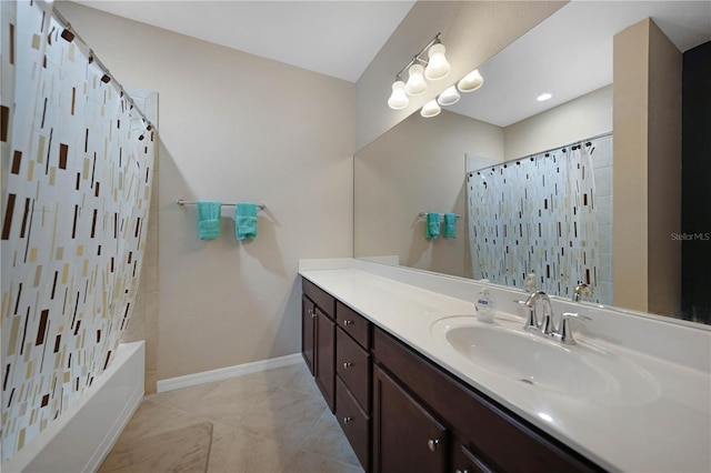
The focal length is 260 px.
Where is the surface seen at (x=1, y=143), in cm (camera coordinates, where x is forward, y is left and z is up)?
(63, 87, 23)

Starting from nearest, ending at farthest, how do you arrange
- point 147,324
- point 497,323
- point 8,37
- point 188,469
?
point 8,37 < point 497,323 < point 188,469 < point 147,324

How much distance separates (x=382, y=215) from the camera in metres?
2.04

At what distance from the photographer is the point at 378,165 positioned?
210 centimetres

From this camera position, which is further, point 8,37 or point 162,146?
point 162,146

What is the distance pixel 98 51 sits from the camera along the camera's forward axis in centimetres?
169

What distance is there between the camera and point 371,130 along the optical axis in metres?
2.20

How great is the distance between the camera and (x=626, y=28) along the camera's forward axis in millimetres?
758

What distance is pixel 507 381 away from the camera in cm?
58

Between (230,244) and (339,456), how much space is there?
1.58m

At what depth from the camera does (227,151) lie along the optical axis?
6.59 ft

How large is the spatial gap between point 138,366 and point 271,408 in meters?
0.92

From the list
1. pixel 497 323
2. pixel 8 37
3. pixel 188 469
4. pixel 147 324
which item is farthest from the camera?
pixel 147 324

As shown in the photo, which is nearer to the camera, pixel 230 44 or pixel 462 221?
pixel 462 221

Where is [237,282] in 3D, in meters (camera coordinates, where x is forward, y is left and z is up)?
(2.05, 0.95, -0.37)

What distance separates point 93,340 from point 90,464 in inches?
23.7

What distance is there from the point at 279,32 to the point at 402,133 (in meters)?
1.17

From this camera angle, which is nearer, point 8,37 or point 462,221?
point 8,37

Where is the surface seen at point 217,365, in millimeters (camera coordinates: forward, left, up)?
(1989, 1079, -1009)

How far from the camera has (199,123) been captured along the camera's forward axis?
76.0 inches

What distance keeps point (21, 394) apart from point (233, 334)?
1279 millimetres

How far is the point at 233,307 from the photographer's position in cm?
204

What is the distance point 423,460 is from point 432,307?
580 millimetres
